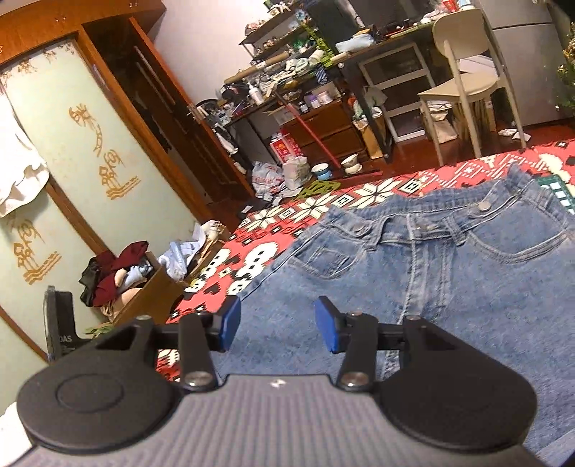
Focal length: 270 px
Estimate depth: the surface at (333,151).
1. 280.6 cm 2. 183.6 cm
2

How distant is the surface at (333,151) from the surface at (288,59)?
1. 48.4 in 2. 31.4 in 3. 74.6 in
2

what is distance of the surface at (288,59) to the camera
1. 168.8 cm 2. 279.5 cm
1

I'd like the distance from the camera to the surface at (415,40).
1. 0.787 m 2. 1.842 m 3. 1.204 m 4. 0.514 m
3

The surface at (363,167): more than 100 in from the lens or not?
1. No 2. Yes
1

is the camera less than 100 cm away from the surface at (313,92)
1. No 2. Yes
1

